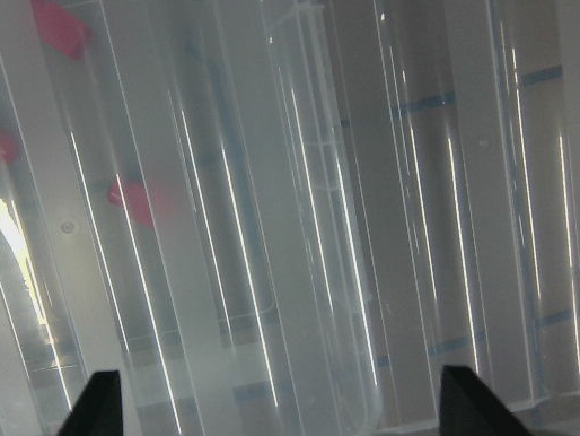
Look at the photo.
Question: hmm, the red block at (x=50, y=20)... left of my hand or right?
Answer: left

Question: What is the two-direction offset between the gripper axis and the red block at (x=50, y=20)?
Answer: left by 17.5 cm, then up by 17.7 cm

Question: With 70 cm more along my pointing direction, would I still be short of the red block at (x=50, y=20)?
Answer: no

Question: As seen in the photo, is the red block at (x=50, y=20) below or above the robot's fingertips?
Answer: above

